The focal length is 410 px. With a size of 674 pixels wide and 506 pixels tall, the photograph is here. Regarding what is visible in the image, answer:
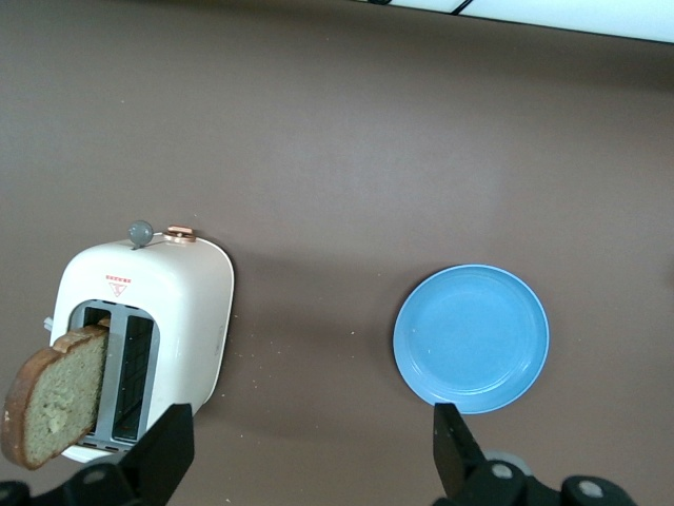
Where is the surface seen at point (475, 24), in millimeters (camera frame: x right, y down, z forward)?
(167, -287, 500)

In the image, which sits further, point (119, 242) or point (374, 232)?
point (374, 232)

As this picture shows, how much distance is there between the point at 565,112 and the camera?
51.0cm

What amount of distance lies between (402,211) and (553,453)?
0.396m

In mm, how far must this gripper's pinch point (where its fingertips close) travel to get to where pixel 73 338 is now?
297

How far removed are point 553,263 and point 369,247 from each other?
0.796 feet

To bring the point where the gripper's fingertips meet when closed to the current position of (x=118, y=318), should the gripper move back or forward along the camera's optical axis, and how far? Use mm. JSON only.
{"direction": "forward", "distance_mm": 220}

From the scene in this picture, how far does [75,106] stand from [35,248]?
193mm

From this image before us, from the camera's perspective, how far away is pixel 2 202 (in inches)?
20.90

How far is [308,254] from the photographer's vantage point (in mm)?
534

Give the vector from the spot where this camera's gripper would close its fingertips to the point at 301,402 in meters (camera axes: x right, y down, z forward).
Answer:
(-0.043, 0.136, 0.392)

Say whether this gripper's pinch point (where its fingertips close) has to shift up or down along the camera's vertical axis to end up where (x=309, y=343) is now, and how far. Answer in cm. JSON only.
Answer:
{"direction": "down", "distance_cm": 5.3}

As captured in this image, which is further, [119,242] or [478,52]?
[478,52]

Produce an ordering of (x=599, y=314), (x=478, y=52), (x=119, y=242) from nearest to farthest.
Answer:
1. (x=119, y=242)
2. (x=478, y=52)
3. (x=599, y=314)

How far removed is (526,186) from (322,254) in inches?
10.86

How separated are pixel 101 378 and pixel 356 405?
31.3cm

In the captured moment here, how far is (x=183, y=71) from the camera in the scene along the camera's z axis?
1.673 ft

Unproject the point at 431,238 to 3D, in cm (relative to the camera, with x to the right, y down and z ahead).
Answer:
(11.8, -2.4, 53.0)

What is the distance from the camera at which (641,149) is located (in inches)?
20.24

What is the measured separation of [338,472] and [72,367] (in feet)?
1.235

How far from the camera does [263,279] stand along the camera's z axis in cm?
53.8

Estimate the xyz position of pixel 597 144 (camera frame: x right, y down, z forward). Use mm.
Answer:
(327, -143, 514)

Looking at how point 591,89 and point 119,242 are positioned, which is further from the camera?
point 591,89

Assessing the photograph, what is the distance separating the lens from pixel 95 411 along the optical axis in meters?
0.398

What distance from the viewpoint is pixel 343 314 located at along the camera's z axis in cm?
54.2

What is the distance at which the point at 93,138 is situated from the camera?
1.708ft

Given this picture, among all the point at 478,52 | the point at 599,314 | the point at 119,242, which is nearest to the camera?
the point at 119,242
